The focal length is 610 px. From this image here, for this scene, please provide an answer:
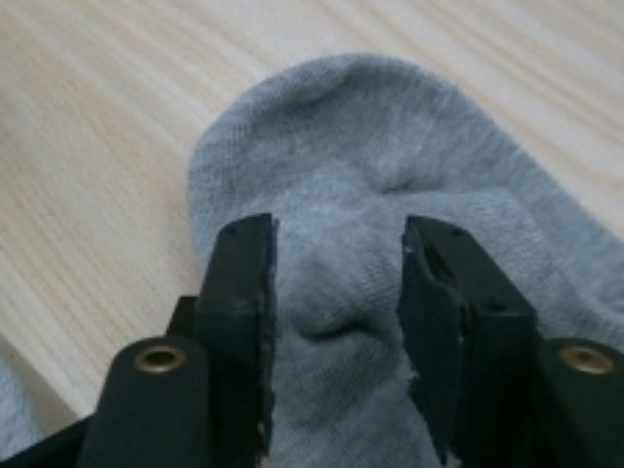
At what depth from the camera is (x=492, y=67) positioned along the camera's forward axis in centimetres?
15.6

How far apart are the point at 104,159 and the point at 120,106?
1.6cm

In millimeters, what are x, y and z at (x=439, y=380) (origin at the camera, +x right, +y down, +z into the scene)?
(16, 18, 76)

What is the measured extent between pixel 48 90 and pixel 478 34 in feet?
0.374

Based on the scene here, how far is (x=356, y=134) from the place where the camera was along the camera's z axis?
136 mm

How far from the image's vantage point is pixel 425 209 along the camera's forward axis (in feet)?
0.396

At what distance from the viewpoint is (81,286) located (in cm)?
13.4

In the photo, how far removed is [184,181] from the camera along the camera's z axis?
0.472 feet

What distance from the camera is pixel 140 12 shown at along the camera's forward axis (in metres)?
0.164

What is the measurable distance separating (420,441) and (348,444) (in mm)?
13

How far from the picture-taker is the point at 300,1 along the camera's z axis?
0.165 metres

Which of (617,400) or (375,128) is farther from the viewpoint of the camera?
(375,128)

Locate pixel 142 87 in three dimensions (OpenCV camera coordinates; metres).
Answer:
(-0.044, -0.038, 0.155)

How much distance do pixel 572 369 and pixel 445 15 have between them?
0.122m

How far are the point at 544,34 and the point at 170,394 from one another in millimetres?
143

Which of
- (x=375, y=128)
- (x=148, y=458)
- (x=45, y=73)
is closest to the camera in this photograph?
(x=148, y=458)

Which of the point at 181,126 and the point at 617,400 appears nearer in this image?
the point at 617,400

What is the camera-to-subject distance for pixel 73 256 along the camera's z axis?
0.137 m

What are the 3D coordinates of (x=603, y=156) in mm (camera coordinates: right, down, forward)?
(69, -19, 146)

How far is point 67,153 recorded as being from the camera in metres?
0.147

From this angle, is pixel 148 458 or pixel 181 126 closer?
pixel 148 458

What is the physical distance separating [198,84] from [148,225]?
0.134 feet

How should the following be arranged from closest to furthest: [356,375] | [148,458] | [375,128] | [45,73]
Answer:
[148,458] → [356,375] → [375,128] → [45,73]
